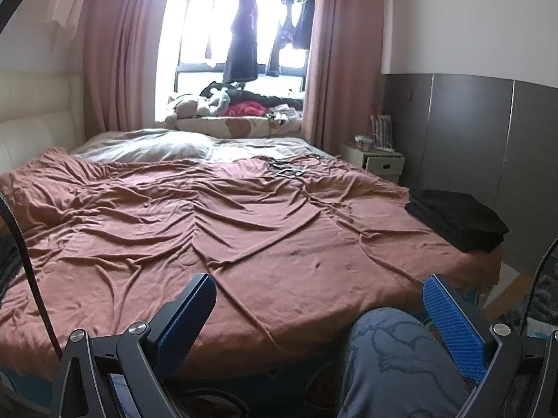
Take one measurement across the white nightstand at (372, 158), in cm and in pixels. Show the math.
True size: about 52.9 cm
Endpoints: (342, 146), (402, 170)
Apparent size = sqrt((402 - 342)^2 + (170 - 146)^2) = 65 px
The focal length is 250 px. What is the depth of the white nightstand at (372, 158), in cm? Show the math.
Distance from the camera = focal length * true size / apparent size = 250 * 52.9 / 65 = 203.5 cm
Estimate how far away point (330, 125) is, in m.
1.93
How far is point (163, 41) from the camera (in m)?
1.30
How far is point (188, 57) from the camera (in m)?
1.67
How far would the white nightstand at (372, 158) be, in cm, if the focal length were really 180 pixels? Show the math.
Distance from the camera = focal length * true size / apparent size = 180 * 52.9 / 65 = 146.5 cm
